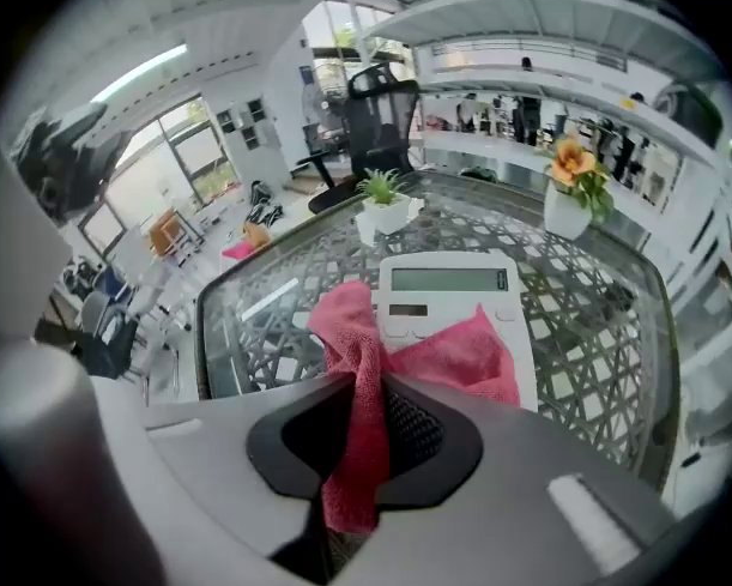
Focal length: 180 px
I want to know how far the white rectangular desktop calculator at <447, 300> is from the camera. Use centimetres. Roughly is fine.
13 centimetres

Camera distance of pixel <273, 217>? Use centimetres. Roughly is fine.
154 centimetres

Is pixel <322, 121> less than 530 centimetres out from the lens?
yep

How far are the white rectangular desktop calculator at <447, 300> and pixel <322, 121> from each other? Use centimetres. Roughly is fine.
382 centimetres

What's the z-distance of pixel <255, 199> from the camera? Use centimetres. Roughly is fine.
282 centimetres

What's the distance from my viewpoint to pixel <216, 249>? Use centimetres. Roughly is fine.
222 centimetres

